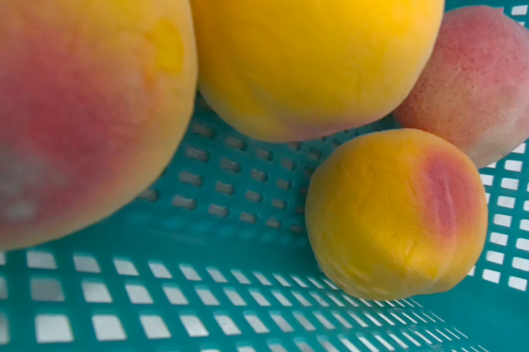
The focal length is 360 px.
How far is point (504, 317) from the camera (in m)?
0.178
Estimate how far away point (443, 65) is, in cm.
14.0
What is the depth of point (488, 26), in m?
0.139
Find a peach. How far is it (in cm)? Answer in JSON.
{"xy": [395, 207], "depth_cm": 11.2}
